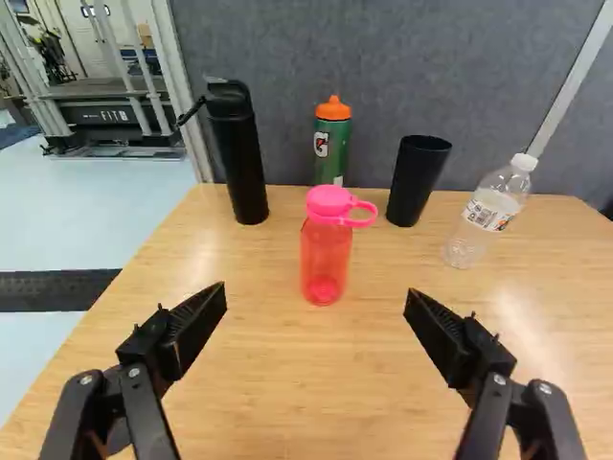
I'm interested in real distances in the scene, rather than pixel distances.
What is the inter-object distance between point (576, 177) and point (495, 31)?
1.623 ft

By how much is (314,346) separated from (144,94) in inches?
108.29

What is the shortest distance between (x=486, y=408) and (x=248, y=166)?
427 millimetres

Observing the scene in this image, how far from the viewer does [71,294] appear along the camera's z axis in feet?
3.791

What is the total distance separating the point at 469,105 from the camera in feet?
1.712

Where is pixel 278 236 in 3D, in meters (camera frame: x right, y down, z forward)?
(-0.075, -0.007, 0.466)

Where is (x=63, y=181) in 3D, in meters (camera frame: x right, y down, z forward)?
(-2.325, -0.537, 2.055)

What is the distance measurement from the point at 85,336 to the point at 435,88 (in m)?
0.760

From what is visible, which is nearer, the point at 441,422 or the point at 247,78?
the point at 441,422

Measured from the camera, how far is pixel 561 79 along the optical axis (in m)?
0.482

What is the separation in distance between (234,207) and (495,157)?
67.2cm

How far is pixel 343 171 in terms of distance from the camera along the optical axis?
0.516 meters

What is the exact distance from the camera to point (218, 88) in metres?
0.337

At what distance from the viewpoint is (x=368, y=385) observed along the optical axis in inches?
10.59

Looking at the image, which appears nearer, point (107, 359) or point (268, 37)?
point (107, 359)

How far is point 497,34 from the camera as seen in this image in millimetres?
436

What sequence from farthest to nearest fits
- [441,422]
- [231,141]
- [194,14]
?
[194,14]
[231,141]
[441,422]

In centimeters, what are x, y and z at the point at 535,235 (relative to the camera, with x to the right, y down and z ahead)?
(48.4, -1.0, 49.4)

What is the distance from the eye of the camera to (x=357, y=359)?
11.44 inches

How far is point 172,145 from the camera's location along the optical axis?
2449 mm

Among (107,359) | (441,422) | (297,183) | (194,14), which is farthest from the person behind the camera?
(297,183)

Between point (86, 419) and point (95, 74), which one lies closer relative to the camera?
point (86, 419)

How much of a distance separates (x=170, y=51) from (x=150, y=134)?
2.381 m
